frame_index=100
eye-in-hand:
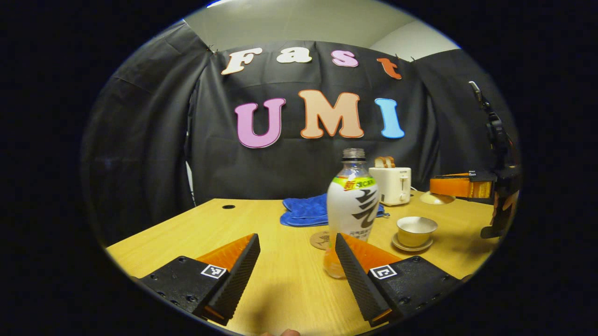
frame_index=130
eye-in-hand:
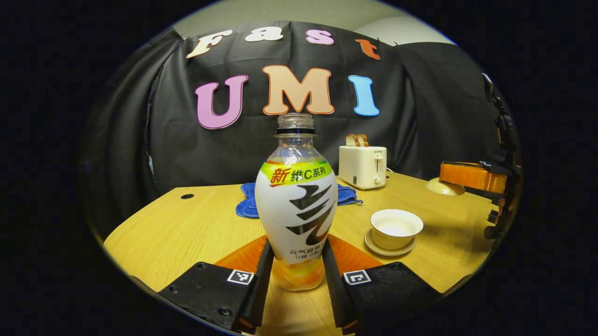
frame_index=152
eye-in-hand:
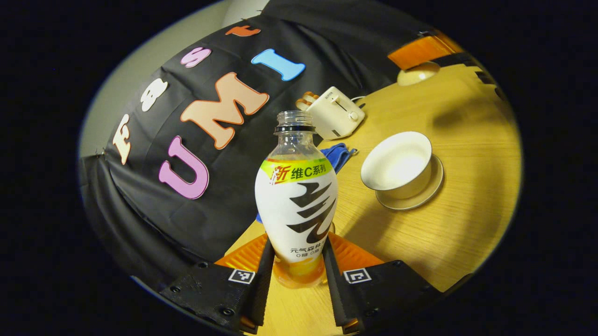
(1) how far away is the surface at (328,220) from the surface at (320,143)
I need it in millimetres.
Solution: 623 millimetres.
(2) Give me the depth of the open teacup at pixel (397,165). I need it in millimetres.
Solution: 163 millimetres.
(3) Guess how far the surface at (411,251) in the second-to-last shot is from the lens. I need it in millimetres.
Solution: 158 millimetres.
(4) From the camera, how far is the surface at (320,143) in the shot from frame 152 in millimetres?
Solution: 685 millimetres.
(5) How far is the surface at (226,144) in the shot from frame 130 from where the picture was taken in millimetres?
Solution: 646 millimetres.
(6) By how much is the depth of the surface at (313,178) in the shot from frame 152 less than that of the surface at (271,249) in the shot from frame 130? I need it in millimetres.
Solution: 27 millimetres.
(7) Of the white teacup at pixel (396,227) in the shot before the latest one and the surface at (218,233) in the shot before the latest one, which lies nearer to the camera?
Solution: The white teacup at pixel (396,227) in the shot before the latest one.
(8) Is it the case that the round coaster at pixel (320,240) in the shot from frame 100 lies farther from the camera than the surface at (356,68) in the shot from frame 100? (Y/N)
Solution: N.
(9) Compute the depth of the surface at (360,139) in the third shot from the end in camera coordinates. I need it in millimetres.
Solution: 764 millimetres.
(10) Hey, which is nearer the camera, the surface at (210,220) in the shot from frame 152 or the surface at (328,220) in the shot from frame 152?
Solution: The surface at (328,220) in the shot from frame 152.
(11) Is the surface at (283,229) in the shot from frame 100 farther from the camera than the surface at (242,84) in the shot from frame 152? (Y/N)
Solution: N.
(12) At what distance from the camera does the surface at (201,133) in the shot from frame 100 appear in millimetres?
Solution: 704 millimetres.
